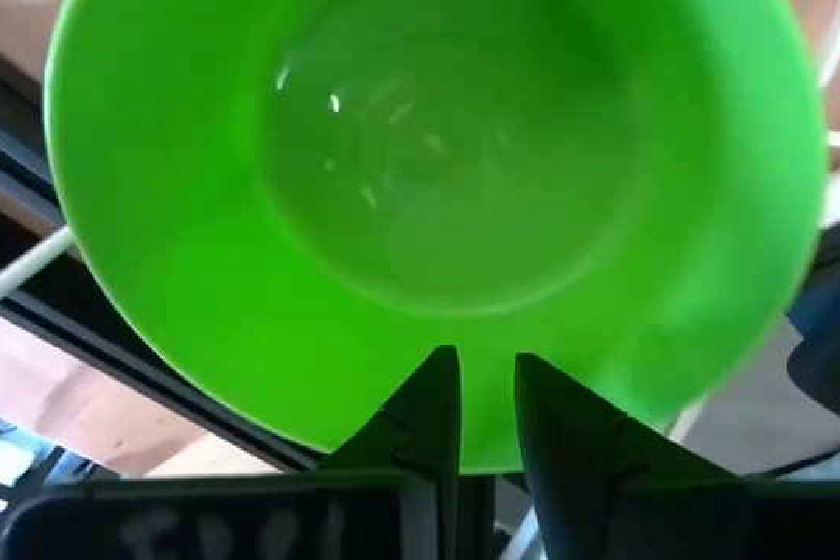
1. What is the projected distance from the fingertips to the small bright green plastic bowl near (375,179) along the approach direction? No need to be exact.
Still 0.03 meters.
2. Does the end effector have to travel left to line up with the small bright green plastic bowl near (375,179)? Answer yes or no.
yes
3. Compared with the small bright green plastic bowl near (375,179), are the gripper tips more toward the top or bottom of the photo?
The gripper tips are nearer the bottom of the photo than the small bright green plastic bowl near (375,179).
